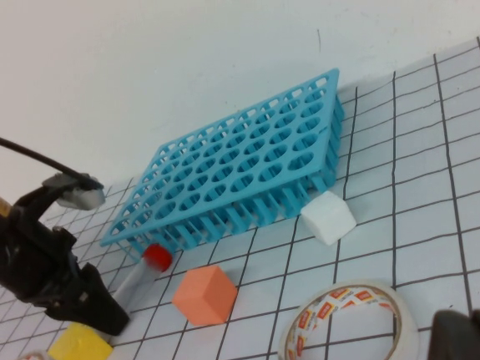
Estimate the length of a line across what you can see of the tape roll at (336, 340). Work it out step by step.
Real size: about 8.8 cm
Opposite edges: (280, 340), (418, 340)
Apparent size = 418 - 280 = 138 px
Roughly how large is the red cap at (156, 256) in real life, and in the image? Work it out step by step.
Real size: about 2.9 cm
Opposite edges: (145, 251), (171, 263)
Apparent size = sqrt((171 - 145)^2 + (263 - 251)^2) = 29 px
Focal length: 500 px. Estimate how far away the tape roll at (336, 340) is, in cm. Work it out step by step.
Depth = focal length * real size / apparent size = 500 * 8.8 / 138 = 31.9 cm
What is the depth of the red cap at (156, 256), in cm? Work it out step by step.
Depth = focal length * real size / apparent size = 500 * 2.9 / 29 = 50.0 cm
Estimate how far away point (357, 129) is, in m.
0.54
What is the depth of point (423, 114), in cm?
50.2
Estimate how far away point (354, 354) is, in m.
0.33
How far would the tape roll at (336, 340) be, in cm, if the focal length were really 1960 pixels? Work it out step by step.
Depth = focal length * real size / apparent size = 1960 * 8.8 / 138 = 125.0 cm
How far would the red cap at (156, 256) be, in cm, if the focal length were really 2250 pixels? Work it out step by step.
Depth = focal length * real size / apparent size = 2250 * 2.9 / 29 = 225.0 cm
